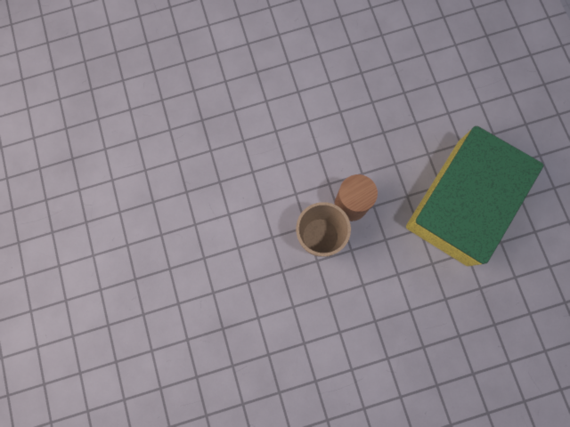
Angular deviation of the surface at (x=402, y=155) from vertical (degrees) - 90°
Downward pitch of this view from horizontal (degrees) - 79°
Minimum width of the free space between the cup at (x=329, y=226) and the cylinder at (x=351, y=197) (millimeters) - 4 mm
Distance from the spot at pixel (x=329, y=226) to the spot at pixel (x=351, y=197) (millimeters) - 52 mm
